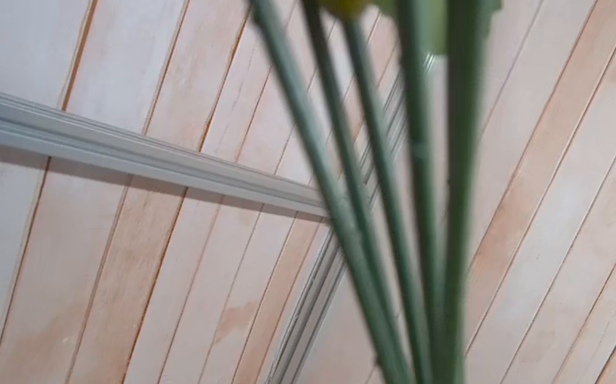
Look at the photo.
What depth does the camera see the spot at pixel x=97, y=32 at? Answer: 53.1 cm
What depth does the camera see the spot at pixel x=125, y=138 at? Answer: 52.0 cm
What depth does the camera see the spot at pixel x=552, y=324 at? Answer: 65.1 cm
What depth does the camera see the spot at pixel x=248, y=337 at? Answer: 81.4 cm
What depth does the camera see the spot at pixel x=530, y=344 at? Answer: 66.6 cm
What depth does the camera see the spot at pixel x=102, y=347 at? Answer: 63.7 cm
